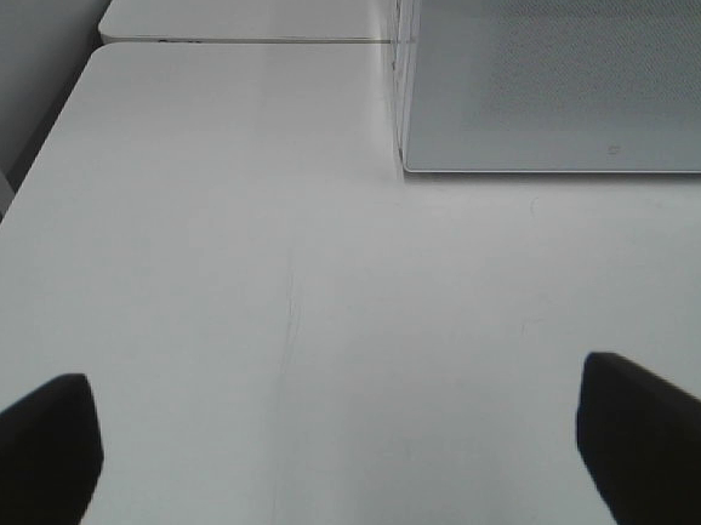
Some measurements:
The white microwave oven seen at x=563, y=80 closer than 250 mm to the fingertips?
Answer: No
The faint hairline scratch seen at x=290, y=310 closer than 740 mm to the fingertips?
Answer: Yes
